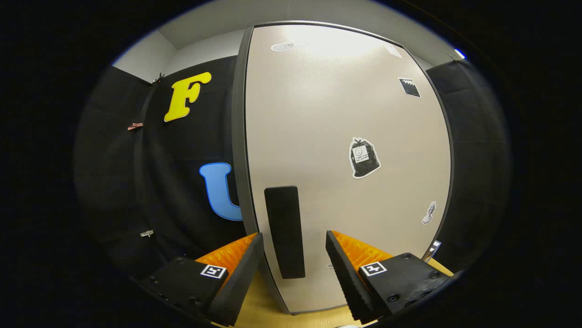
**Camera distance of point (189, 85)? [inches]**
23.0 in

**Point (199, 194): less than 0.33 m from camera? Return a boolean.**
false

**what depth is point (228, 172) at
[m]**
0.603 m

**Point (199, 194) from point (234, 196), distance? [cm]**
18.2 cm

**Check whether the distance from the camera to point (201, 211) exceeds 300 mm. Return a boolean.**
true

